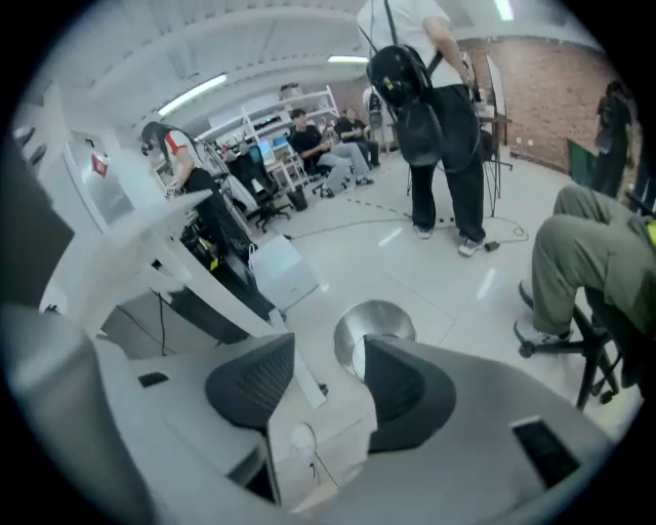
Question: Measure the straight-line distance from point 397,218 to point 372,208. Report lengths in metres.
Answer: 0.347 metres.

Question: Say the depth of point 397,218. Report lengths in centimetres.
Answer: 121.9 centimetres.

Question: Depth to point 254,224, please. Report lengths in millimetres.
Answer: 2445 millimetres.

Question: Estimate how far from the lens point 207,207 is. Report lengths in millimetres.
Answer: 1004 millimetres.

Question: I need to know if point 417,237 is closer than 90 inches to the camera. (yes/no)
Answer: Yes.

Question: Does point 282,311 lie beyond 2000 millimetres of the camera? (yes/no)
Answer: No.

